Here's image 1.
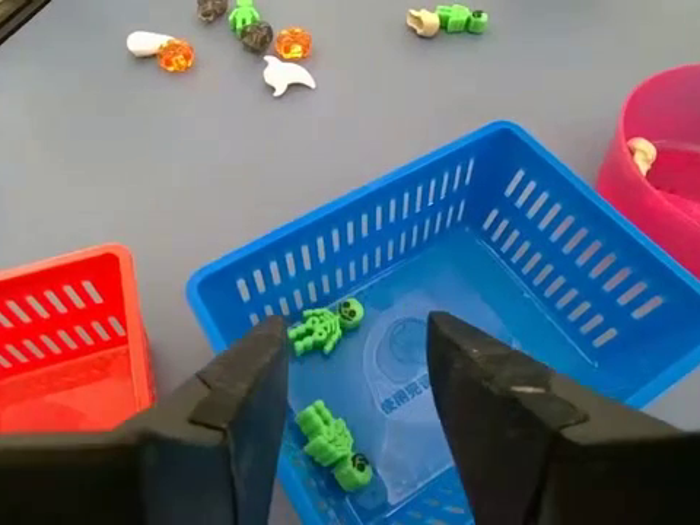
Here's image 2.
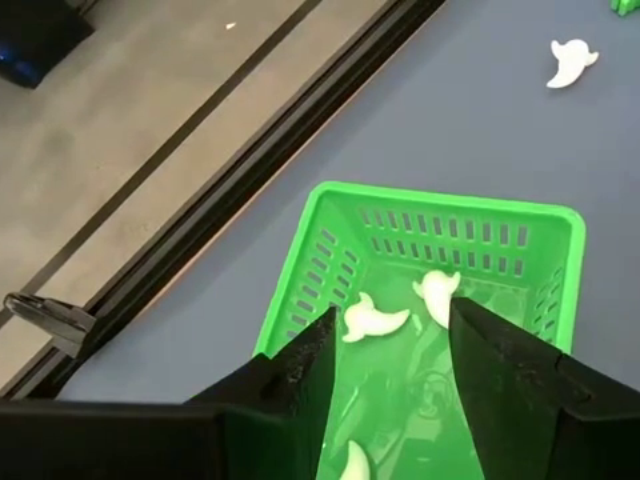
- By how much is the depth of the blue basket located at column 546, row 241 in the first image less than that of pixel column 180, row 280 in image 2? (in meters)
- 0.074 metres.
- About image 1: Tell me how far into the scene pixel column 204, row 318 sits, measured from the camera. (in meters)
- Approx. 0.154 metres.
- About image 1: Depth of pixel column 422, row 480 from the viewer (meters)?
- Approx. 0.183 metres.
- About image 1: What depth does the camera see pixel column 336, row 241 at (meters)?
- Approx. 0.192 metres.
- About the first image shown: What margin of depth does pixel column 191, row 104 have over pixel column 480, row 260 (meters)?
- Approx. 0.051 metres.
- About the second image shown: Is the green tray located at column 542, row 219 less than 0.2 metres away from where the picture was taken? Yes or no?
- Yes.
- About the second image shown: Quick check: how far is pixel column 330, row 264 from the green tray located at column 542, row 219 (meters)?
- Approx. 0.097 metres.
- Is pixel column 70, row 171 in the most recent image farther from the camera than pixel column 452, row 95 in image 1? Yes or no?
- Yes.
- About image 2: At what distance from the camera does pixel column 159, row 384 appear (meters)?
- Approx. 0.260 metres.
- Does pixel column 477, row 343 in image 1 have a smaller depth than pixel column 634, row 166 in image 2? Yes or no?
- Yes.
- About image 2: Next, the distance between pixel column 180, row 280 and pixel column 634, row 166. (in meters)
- Approx. 0.267 metres.
